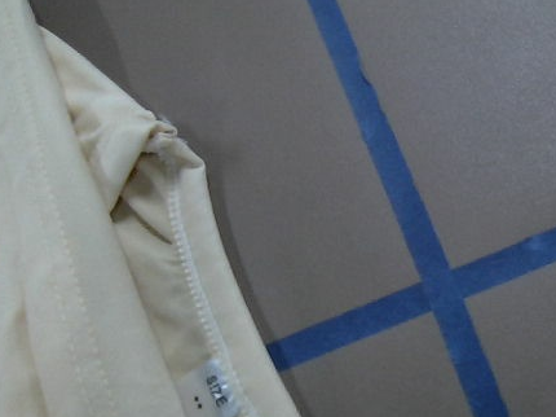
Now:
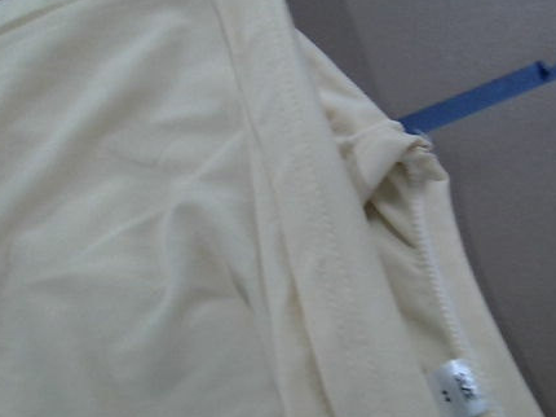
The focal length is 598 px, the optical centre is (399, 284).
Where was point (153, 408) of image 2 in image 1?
out of view
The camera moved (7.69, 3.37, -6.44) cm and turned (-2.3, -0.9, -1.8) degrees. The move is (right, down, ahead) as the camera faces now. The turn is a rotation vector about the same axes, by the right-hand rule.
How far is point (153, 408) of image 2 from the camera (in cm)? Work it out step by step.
In image 1: out of view, so can't triangulate
Depth by eye ≈ 22.6 cm
